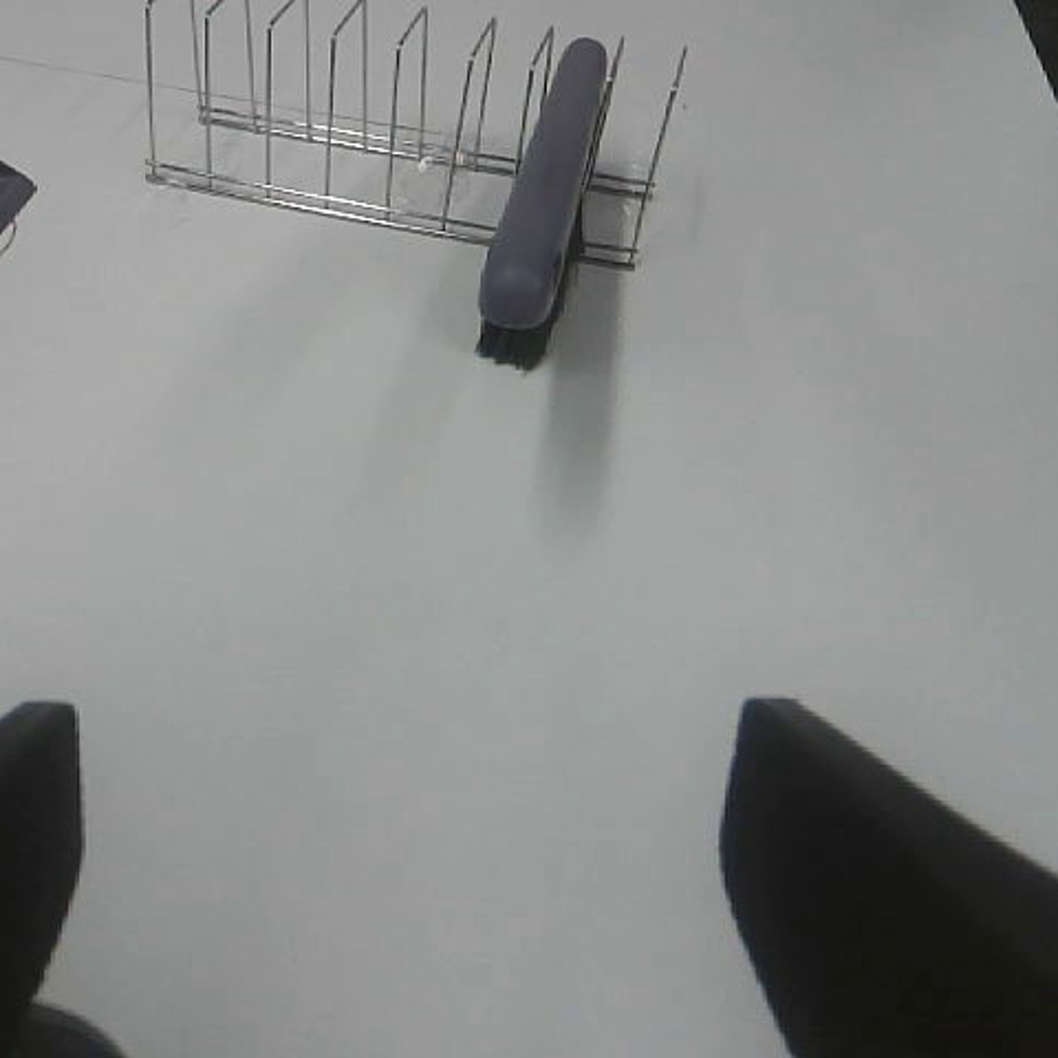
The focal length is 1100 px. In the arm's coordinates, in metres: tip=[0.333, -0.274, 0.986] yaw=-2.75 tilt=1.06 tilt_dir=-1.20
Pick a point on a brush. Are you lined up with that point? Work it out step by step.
Brush: pixel (547, 186)
Going straight down, the gripper lands: below the image
Offset right in the image ≈ 0.074 m
Offset up in the image ≈ 0.351 m
Image right, in the arm's axes = (cos(yaw), sin(yaw)) = (cos(-2.75), sin(-2.75)) = (-0.924, -0.382)
Image up, in the arm's axes = (-sin(yaw), cos(yaw)) = (0.382, -0.924)
Move = offset right × image right + offset up × image up = 0.074 × (-0.924, -0.382) + 0.351 × (0.382, -0.924) = (0.066, -0.353) m
Goal = tip + move = (0.333, -0.274) + (0.066, -0.353) = (0.399, -0.627) m
Length of the move = √(0.066² + (-0.353)²) = 0.359 m
Lined up (within 0.02 m)? 0.359 ≥ 0.02, so no
